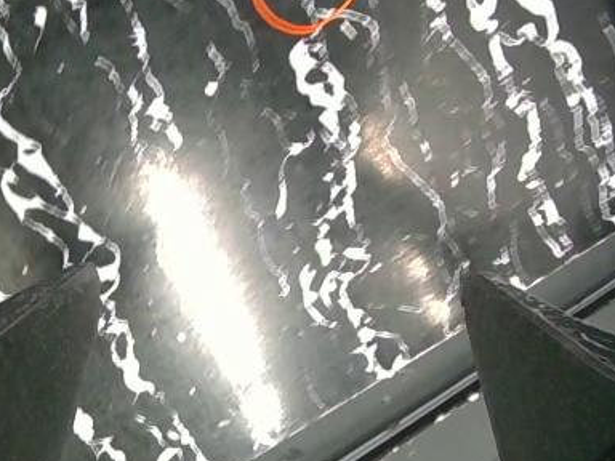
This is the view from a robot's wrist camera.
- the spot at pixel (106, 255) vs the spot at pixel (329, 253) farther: The spot at pixel (329, 253).
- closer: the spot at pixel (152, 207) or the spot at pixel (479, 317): The spot at pixel (479, 317).
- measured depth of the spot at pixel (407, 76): 378 millimetres.
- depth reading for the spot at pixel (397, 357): 386 millimetres.
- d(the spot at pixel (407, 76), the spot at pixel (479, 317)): 261 millimetres.
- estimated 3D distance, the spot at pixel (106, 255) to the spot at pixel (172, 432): 101 millimetres.
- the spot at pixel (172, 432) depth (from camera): 332 millimetres.
